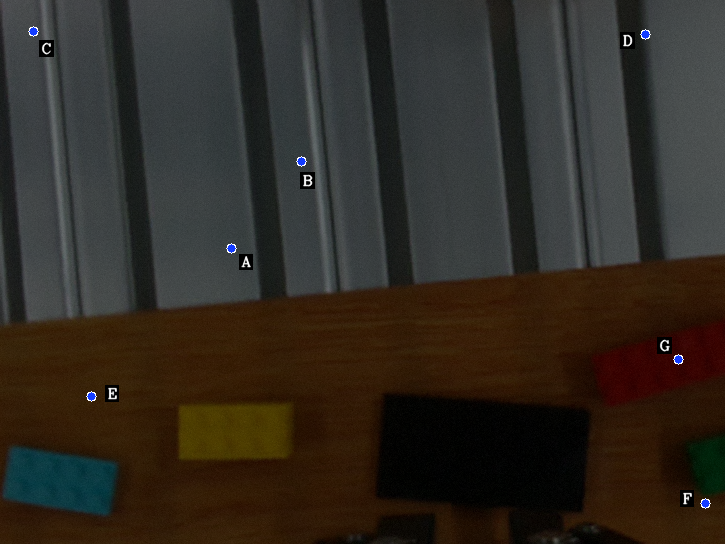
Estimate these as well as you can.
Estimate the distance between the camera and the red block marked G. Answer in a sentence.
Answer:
The depth is 27 centimeters.
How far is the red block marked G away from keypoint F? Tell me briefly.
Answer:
Approximately 5 centimeters.
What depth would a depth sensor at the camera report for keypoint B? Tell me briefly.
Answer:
Roughly 30 centimeters from the viewpoint.
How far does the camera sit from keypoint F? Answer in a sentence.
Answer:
The camera is 28 centimeters from keypoint F.
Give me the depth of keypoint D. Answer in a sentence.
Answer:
The camera is 29 centimeters from keypoint D.
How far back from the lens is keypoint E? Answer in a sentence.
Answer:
It's about 30 centimeters away.
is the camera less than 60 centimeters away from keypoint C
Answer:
yep
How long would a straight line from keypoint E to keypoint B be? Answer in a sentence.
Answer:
I get 10 centimeters.
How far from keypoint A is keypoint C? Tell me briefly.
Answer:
Approximately 9 centimeters.
